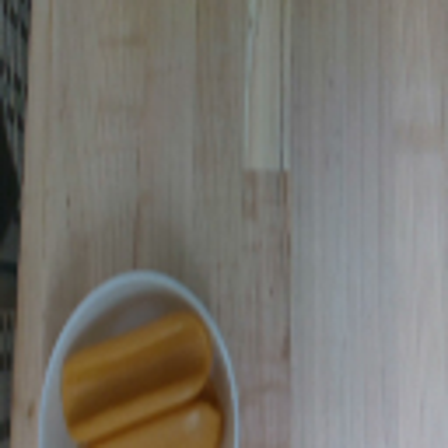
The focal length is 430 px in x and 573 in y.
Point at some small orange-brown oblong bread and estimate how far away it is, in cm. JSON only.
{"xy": [152, 358], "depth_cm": 26.4}
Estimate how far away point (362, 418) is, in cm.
27.5
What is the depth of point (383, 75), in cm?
29.2
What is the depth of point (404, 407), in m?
0.27
